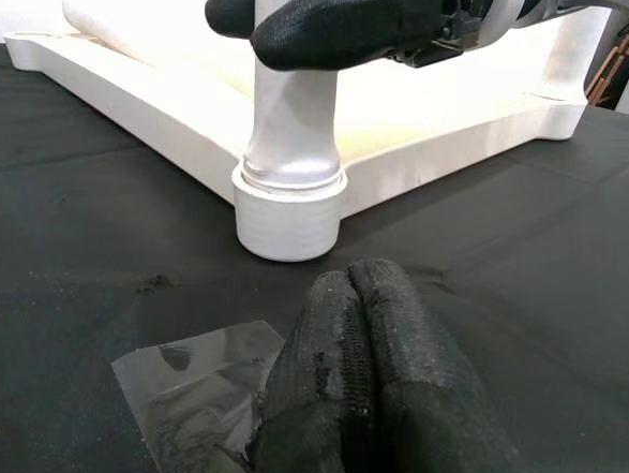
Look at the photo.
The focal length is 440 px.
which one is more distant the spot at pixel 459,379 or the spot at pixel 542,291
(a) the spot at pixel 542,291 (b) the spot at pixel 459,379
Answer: a
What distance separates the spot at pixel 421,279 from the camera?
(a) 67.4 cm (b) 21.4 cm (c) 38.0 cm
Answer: b
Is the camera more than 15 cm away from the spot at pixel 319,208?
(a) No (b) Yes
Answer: b
